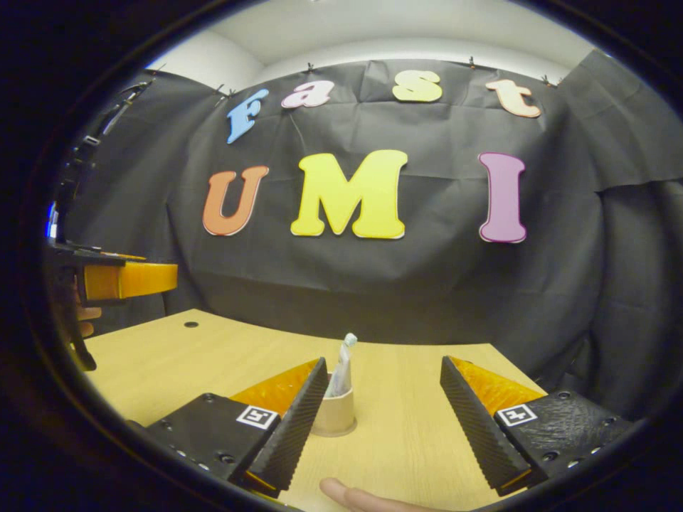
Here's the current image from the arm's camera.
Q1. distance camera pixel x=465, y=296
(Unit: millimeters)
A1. 564 millimeters

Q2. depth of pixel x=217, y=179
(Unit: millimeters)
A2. 868 millimeters

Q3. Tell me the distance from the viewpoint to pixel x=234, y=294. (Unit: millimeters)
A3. 766 millimeters

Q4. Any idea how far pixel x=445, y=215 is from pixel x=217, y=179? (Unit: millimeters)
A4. 950 millimeters

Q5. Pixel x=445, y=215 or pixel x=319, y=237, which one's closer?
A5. pixel x=445, y=215

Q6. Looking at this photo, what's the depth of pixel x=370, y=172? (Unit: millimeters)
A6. 665 millimeters

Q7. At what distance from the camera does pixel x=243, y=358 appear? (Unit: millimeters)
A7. 504 millimeters

